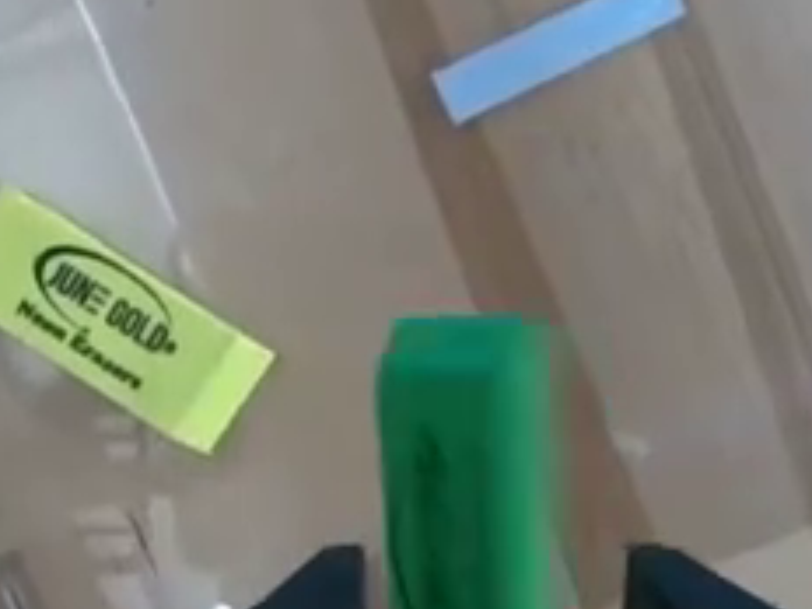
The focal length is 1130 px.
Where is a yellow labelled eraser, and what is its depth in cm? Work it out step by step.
Pixel: (106, 320)
Opposite edges: (70, 372), (139, 267)
Size in the image = sqrt((139 - 70)**2 + (372 - 267)**2) = 126 px
Real size ~ 2.0 cm
Distance from the camera = focal length * real size / size in the image = 1130 * 2.0 / 126 = 17.9 cm
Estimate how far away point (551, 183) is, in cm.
19.2
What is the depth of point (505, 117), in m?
0.191
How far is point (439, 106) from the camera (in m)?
0.189
